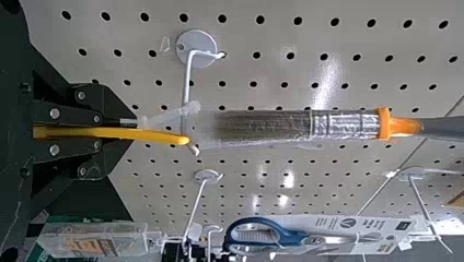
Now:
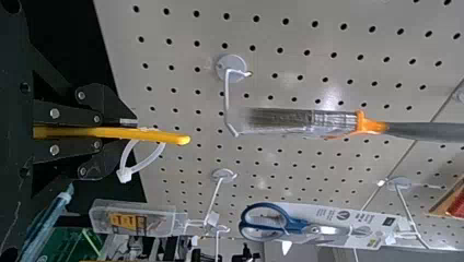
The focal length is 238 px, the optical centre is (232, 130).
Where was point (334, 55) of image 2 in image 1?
[335, 22]
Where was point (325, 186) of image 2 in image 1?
[326, 181]
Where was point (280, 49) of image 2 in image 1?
[261, 18]
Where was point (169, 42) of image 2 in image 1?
[105, 17]
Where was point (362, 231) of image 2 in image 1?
[371, 238]
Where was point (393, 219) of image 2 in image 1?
[408, 223]
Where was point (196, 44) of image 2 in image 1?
[143, 17]
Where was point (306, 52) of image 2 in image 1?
[297, 21]
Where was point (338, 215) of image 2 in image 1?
[342, 223]
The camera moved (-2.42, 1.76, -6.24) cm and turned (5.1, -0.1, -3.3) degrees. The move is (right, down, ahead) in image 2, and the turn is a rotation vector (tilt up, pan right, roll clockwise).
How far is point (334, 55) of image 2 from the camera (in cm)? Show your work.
In image 1: (335, 22)
Lens distortion: small
Without the rotation = (335, 22) rotated by (-5.1, 0.1, 3.3) degrees = (337, 52)
Disparity in x = 337 − 334 = 3 px, too small to triangulate
Depth ≈ 25.3 cm
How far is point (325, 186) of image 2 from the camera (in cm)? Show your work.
In image 1: (326, 181)
Lens distortion: small
Without the rotation = (326, 181) rotated by (-5.1, 0.1, 3.3) degrees = (325, 209)
Disparity in y = 209 − 186 = 23 px
Pixels from centre = 209 − 130 = 79 px
Depth = (focal length × move down − pixels from centre × move ahead) / disparity = (238 × 1.76 − 79 × (-6.24)) / 23 = (418.88 − (-492.96)) / 23 = 911.84 / 23 = 39.6 cm
